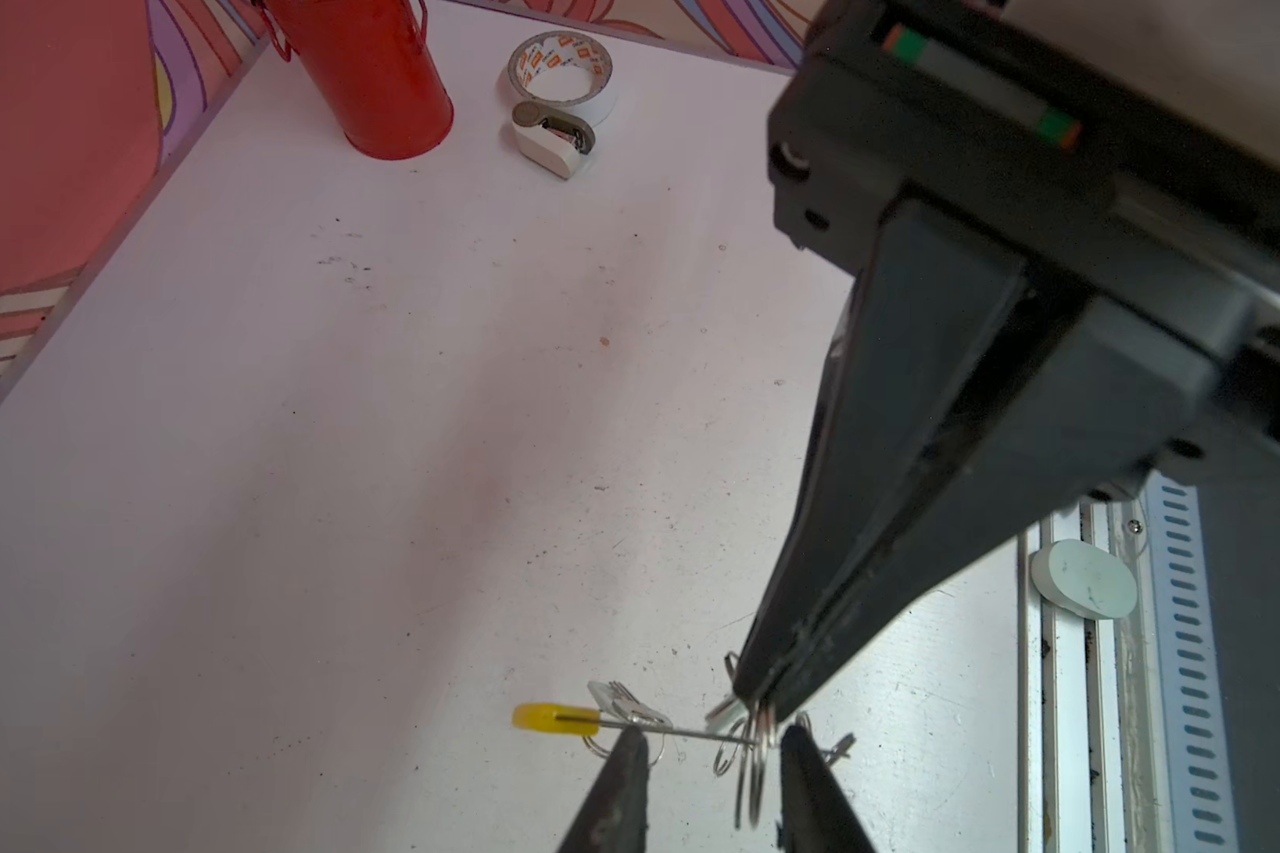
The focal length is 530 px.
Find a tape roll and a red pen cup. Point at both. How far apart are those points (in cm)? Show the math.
Tape roll: at (562, 63), depth ≈ 48.9 cm
Red pen cup: at (359, 44), depth ≈ 37.0 cm
Gap in the image plane ≈ 13.0 cm
Depth gap = 48.9 - 37.0 = 11.9 cm
Distance = √(gap in the image plane² + depth gap²) = √(13.0² + 11.9²) = 17.6 cm
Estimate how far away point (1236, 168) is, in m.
0.066
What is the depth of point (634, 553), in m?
0.349
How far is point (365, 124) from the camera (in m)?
0.421
